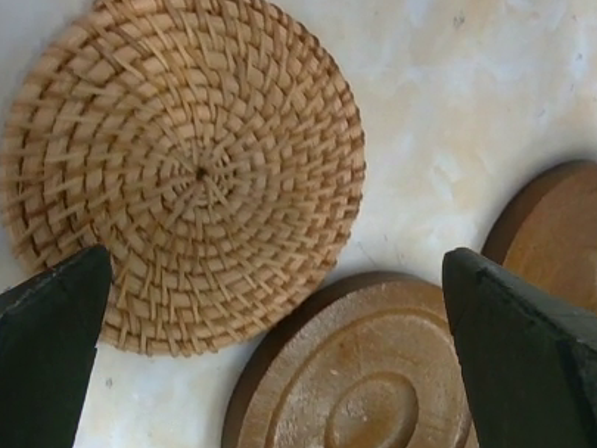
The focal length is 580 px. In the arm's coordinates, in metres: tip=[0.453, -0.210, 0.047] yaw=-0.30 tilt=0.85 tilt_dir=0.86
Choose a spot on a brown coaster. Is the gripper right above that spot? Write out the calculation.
Brown coaster: pixel (348, 435)
Spot straight below the gripper: (242, 245)
Error right in the picture ≈ 0.041 m
Error up in the picture ≈ -0.072 m
Picture right, in the arm's axes = (cos(yaw), sin(yaw)) = (cos(-0.30), sin(-0.30)) = (0.955, -0.296)
Picture up, in the arm's axes = (-sin(yaw), cos(yaw)) = (0.296, 0.955)
Move = error right * picture right + error up * picture up = 0.041 * (0.955, -0.296) + (-0.072) * (0.296, 0.955) = (0.018, -0.081) m
Goal = tip + move = (0.453, -0.210) + (0.018, -0.081) = (0.471, -0.291) m
Length of the move = sqrt(0.018^2 + (-0.081)^2) = 0.083 m
Lined up (within 0.02 m)? 0.083 >= 0.02, so no
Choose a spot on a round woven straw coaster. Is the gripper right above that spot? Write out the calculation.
Round woven straw coaster: pixel (184, 133)
Spot straight below the gripper: (242, 245)
Error right in the picture ≈ -0.017 m
Error up in the picture ≈ 0.034 m
Picture right, in the arm's axes = (cos(yaw), sin(yaw)) = (cos(-0.30), sin(-0.30)) = (0.955, -0.296)
Picture up, in the arm's axes = (-sin(yaw), cos(yaw)) = (0.296, 0.955)
Move = error right * picture right + error up * picture up = -0.017 * (0.955, -0.296) + 0.034 * (0.296, 0.955) = (-0.006, 0.038) m
Goal = tip + move = (0.453, -0.210) + (-0.006, 0.038) = (0.447, -0.172) m
Length of the move = sqrt((-0.006)^2 + 0.038^2) = 0.038 m
Lined up (within 0.02 m)? 0.038 >= 0.02, so no
